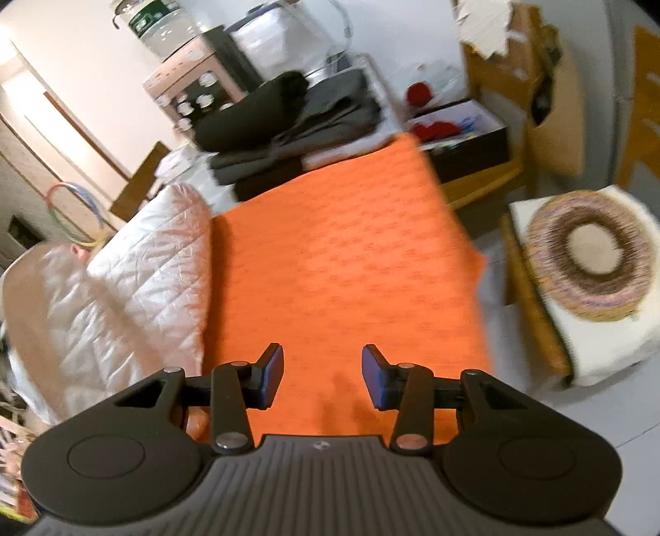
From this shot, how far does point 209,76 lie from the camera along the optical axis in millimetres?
737

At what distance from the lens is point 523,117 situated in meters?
0.649

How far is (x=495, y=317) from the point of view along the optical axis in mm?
926

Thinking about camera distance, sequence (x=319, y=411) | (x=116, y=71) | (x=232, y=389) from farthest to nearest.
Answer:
(x=116, y=71)
(x=319, y=411)
(x=232, y=389)

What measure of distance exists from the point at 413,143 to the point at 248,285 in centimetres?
32.3

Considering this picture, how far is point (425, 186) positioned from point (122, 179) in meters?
3.237

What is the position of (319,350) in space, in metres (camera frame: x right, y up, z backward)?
(-0.003, -0.074, -0.305)

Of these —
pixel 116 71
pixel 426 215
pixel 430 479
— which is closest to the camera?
pixel 430 479

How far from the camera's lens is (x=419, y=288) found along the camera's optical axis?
28.6 cm

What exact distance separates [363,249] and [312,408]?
18.2cm

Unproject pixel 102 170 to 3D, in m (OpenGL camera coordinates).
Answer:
(-2.177, 1.056, -2.364)

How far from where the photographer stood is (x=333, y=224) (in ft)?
1.300

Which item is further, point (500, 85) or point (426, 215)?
point (500, 85)

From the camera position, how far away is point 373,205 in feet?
1.236

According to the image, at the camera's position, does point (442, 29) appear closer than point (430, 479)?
No

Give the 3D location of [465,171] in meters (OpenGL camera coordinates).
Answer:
(0.407, 0.300, -0.771)

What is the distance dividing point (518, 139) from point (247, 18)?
0.813 meters

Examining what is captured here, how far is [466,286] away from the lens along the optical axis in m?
0.271

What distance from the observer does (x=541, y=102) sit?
47.7 centimetres

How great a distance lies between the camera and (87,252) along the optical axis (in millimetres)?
2705

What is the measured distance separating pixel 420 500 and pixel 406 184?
376 mm

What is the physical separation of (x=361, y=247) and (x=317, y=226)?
85 millimetres
